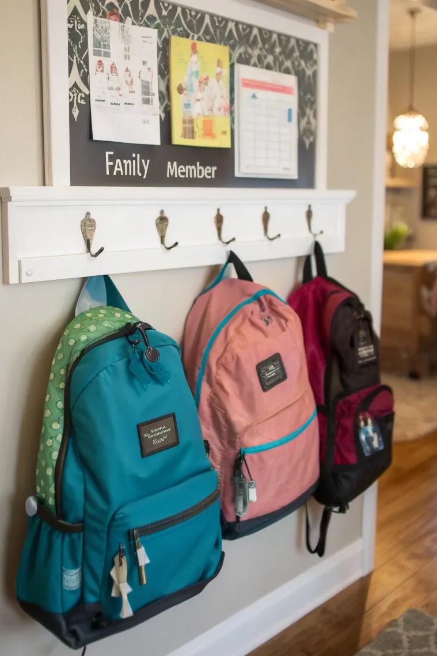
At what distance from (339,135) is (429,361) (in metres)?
3.15

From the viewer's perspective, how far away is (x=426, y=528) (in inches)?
104

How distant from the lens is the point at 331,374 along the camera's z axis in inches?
70.7

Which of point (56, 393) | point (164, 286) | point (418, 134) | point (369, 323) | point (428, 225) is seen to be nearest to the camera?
point (56, 393)

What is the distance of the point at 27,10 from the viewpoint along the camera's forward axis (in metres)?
1.21

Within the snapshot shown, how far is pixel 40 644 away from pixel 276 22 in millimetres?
1516

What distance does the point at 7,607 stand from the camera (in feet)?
4.40

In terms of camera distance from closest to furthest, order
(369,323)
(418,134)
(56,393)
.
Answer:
1. (56,393)
2. (369,323)
3. (418,134)

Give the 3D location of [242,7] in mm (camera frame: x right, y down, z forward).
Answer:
(57, -765, 1588)

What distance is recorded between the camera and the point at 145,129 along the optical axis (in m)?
1.42

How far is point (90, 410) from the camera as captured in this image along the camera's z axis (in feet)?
3.91

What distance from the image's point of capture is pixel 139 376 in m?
1.24

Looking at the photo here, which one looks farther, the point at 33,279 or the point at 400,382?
the point at 400,382

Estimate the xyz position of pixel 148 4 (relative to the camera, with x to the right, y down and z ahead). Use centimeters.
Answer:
(-15, -68, 139)

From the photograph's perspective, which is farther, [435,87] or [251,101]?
[435,87]

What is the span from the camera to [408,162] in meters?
4.53

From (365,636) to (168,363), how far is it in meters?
1.17

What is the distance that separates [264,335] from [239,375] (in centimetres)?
12

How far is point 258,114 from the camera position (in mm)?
1670

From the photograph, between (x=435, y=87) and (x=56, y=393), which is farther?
(x=435, y=87)

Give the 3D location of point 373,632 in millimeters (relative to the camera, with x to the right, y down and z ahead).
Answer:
(441, 861, 2009)

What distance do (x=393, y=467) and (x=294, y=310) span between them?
5.54 ft

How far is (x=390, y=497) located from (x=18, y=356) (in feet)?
6.72
